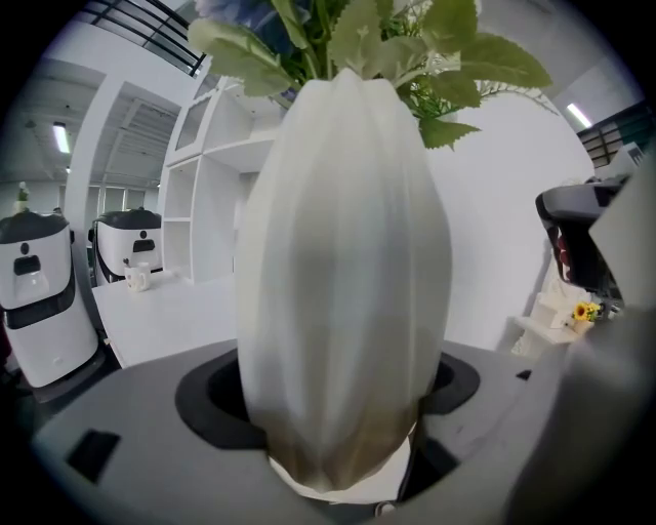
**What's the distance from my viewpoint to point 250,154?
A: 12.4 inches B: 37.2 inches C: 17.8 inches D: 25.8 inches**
C: 17.8 inches

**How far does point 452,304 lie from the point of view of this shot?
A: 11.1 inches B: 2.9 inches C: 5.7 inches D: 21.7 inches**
D: 21.7 inches

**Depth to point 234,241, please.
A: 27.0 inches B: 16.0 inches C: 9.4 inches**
A: 27.0 inches

